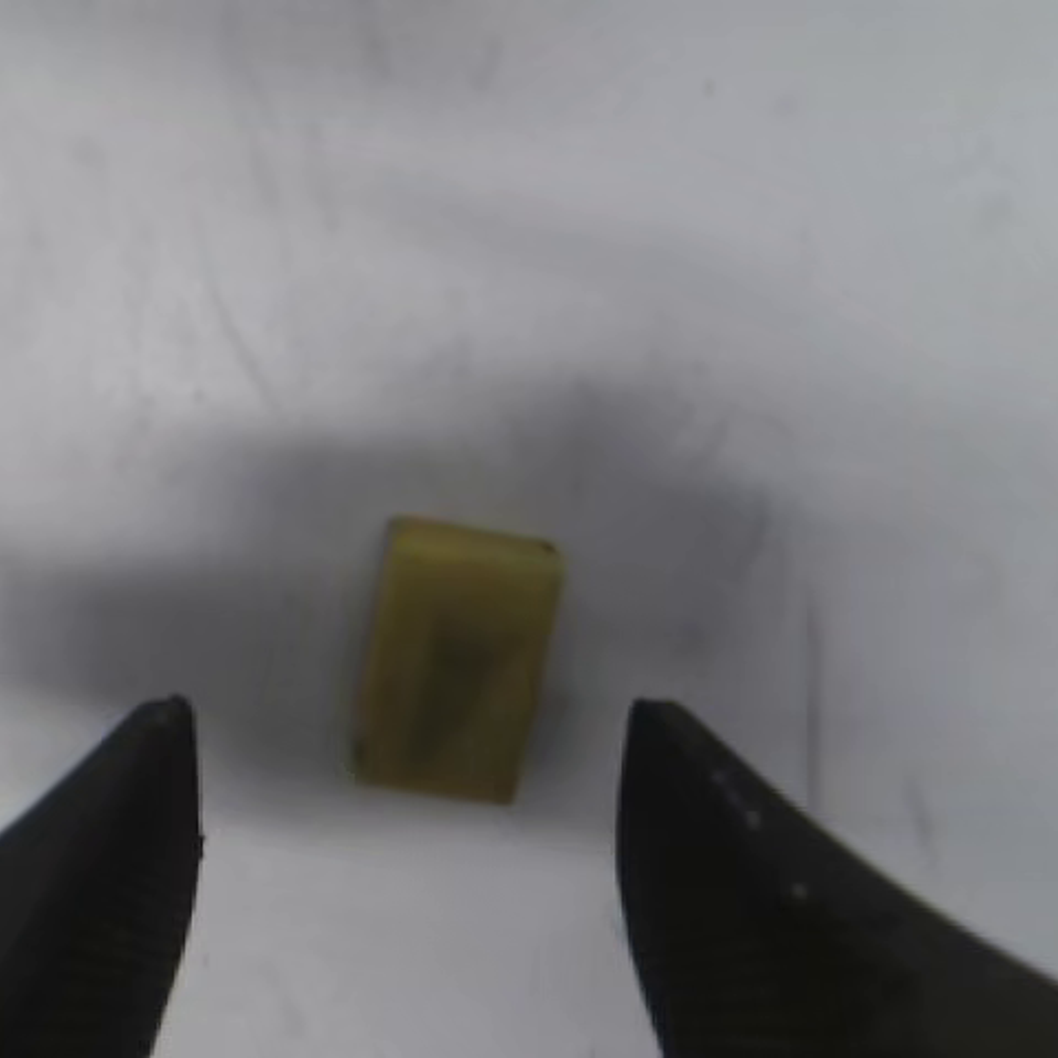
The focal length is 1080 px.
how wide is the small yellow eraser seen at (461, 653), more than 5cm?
nope
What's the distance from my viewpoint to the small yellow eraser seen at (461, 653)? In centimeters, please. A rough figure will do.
13cm
